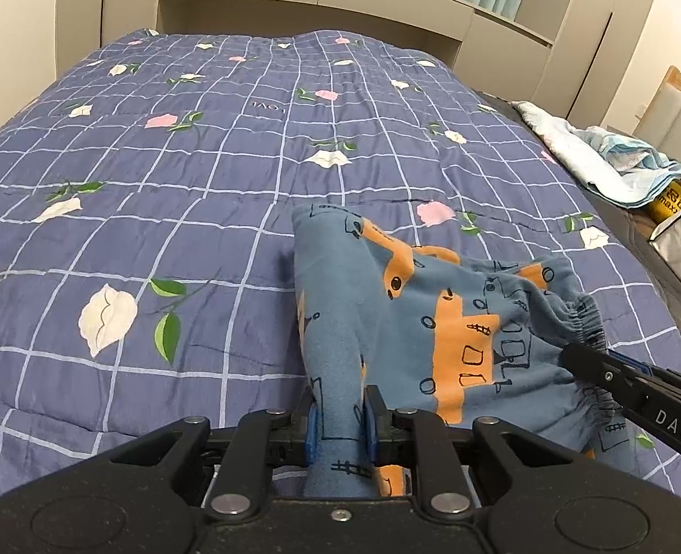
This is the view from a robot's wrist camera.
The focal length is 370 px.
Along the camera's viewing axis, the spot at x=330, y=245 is 20.3 centimetres out.
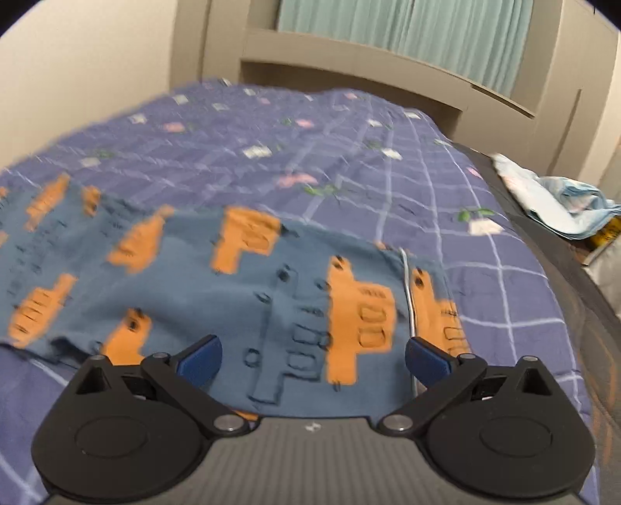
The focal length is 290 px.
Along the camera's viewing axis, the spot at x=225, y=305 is 15.9 centimetres out.
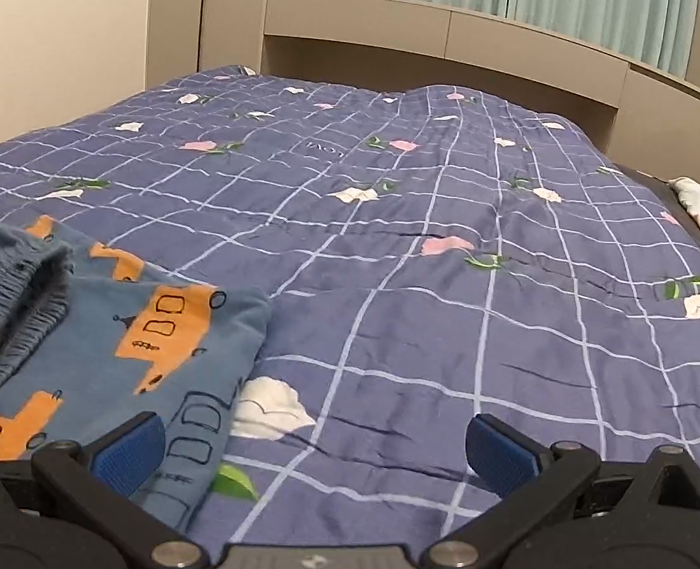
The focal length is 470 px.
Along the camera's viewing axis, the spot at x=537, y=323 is 27.9 centimetres out.
